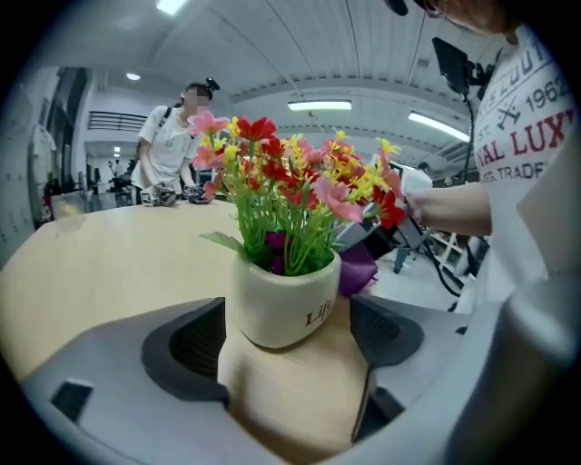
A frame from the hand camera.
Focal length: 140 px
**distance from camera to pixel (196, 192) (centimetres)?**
Approximately 69.2 centimetres.

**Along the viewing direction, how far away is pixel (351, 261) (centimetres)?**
Pixel (351, 261) sits about 21.4 centimetres away.

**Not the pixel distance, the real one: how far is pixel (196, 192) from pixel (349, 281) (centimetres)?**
Looks like 86.3 centimetres.

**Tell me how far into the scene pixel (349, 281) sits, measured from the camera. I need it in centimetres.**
Roughly 20.8 centimetres.

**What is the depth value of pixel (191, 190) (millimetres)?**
691 millimetres, roughly.

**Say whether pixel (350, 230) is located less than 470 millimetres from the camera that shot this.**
yes

